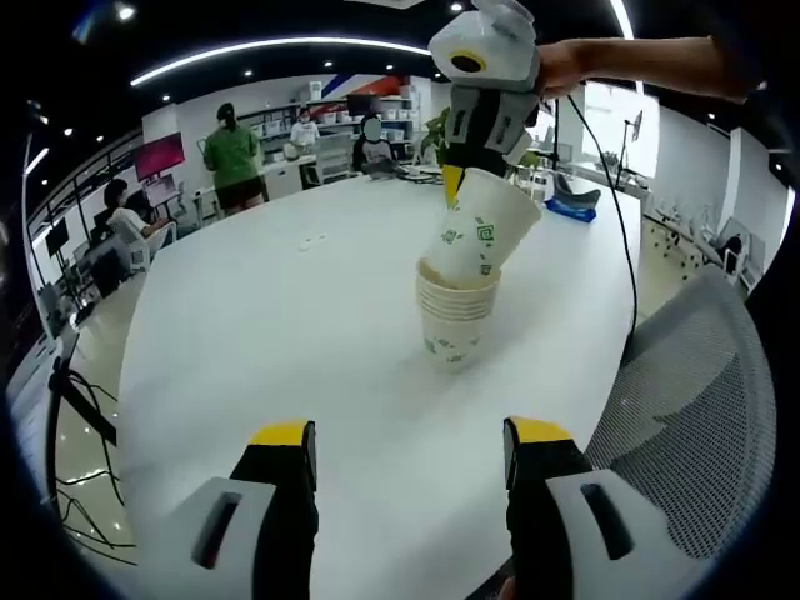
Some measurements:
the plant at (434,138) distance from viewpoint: 76.9 centimetres.
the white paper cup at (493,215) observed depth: 17.6 centimetres.
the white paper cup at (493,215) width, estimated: 5.8 centimetres.
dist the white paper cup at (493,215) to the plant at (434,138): 76.9 centimetres.
